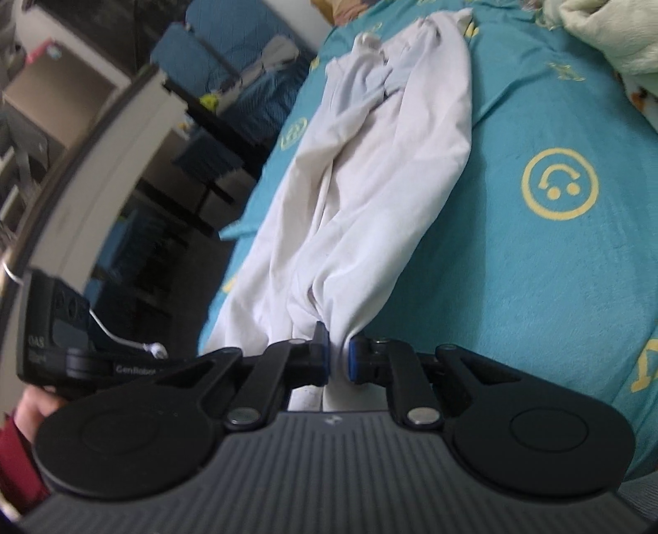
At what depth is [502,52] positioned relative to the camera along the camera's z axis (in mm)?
302

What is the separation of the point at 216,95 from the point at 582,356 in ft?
4.960

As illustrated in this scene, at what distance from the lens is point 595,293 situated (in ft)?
0.490

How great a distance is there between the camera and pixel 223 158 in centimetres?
126.6

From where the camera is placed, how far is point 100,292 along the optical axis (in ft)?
4.516

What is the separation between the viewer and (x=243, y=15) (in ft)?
3.297

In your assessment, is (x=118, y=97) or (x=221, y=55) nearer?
(x=118, y=97)

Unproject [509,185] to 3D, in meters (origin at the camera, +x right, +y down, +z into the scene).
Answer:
(0.154, -0.069, 0.224)

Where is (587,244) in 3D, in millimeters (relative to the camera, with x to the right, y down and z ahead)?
(187, -14, 165)

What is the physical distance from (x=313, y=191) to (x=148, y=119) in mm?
684

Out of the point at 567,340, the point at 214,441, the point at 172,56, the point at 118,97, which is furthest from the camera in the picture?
the point at 172,56

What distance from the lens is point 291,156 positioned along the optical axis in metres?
0.514

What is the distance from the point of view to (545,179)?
205mm

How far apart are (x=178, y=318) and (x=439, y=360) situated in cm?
165.9

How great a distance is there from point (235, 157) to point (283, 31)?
2.082 feet

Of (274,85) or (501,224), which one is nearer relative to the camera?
(501,224)

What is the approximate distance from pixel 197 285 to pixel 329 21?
1.379 meters

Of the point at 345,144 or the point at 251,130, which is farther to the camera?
the point at 251,130

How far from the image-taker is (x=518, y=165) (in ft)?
0.741

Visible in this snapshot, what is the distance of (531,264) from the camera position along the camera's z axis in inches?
7.43

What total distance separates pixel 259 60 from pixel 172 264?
4.548 feet

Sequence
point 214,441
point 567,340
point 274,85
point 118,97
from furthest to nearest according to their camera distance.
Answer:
point 274,85 → point 118,97 → point 567,340 → point 214,441

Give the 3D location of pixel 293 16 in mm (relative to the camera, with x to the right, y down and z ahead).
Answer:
(-165, -1119, 1039)
